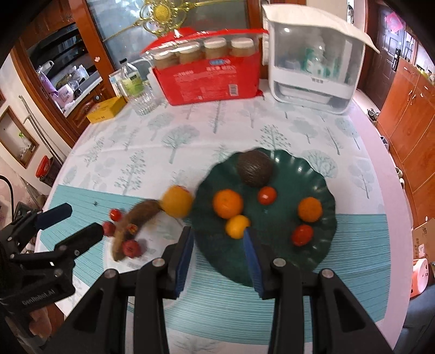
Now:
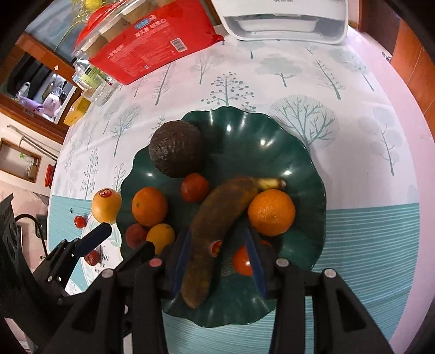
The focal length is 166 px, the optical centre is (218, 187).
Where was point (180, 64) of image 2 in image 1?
[229, 105]
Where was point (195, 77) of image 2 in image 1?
[246, 121]
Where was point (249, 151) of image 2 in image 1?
[295, 179]
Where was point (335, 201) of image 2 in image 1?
[336, 210]
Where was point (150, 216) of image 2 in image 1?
[235, 208]
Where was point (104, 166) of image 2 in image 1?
[156, 169]
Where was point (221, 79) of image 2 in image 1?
[268, 129]
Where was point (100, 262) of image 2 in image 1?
[140, 254]
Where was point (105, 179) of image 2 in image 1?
[159, 180]
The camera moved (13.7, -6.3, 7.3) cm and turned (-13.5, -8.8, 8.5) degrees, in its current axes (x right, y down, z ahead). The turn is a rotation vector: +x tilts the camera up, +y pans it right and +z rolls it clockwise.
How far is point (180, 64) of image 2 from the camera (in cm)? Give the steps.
In image 1: (229, 105)
Lens distortion: too large to triangulate
Depth ≈ 28.4 cm
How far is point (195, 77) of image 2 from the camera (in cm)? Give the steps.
In image 1: (246, 121)
Lens distortion: too large to triangulate
Depth ≈ 25.2 cm
